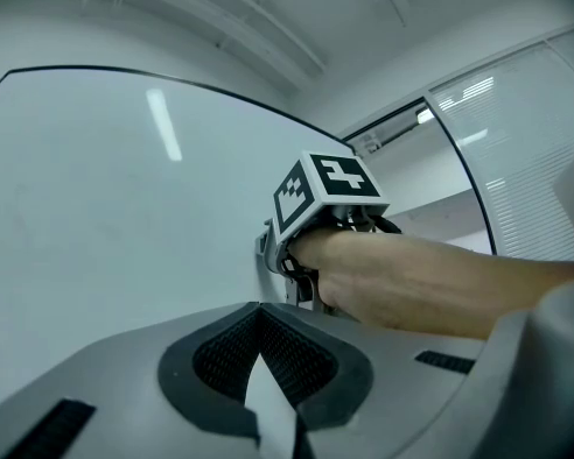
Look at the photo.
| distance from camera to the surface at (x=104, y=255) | 16.5 centimetres. |
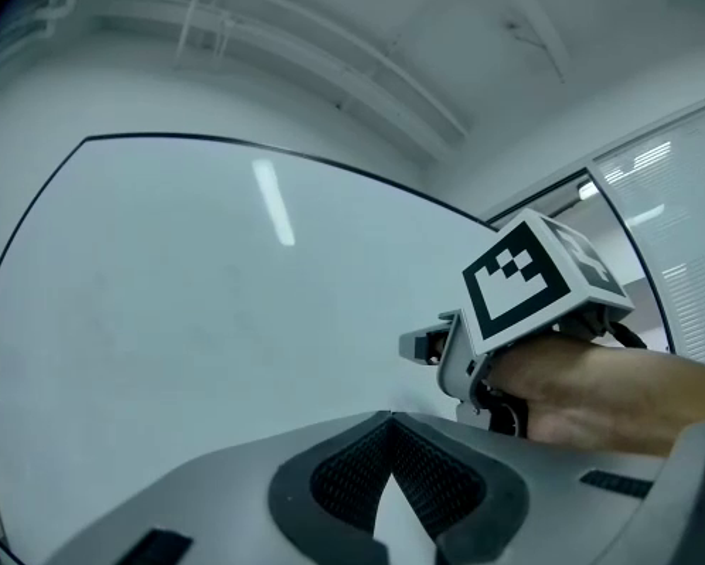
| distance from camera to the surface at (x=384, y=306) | 32.4 centimetres. |
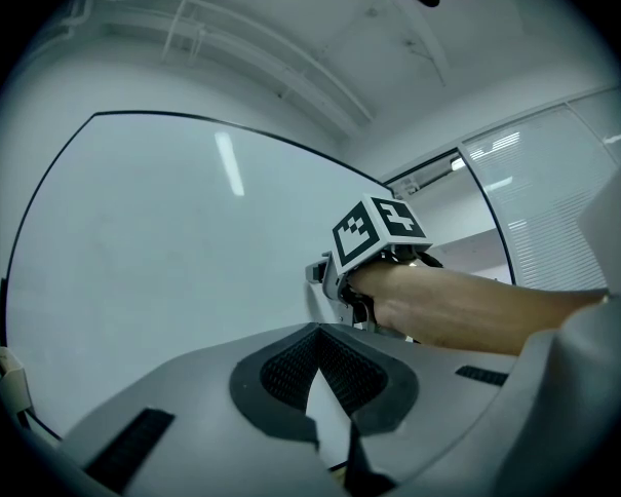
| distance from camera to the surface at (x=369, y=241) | 13.4 centimetres. |
